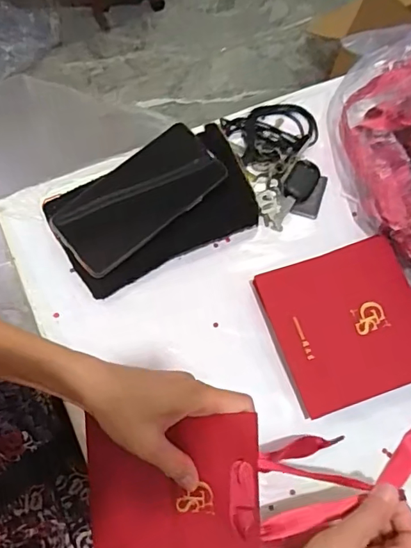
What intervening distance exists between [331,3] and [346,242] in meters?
1.351

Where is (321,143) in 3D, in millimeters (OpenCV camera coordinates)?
(120, -134, 540)

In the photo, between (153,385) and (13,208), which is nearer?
(153,385)

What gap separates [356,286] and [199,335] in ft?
0.506

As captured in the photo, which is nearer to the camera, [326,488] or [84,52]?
[326,488]

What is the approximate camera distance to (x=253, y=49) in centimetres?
155.4

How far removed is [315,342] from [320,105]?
27.4cm

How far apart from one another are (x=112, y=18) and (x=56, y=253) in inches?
53.28

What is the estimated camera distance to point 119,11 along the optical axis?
5.333ft

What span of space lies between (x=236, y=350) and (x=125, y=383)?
5.53 inches

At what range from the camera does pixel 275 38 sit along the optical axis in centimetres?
156.0

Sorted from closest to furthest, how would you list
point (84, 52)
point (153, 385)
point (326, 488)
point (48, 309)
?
point (153, 385)
point (326, 488)
point (48, 309)
point (84, 52)

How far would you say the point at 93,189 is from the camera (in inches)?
19.21

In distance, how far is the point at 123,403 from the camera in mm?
337

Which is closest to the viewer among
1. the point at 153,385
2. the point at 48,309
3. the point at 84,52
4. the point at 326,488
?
the point at 153,385

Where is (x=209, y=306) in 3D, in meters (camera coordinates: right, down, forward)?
(0.003, 0.034, 0.468)

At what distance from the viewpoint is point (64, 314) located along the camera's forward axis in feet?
1.517

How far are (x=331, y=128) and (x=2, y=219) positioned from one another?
1.185 feet

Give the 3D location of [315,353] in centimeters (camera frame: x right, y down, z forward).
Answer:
(10.0, 7.4, 44.3)

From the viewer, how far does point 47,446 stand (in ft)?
1.612

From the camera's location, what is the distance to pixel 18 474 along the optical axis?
18.34 inches

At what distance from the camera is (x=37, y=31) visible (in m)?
1.561
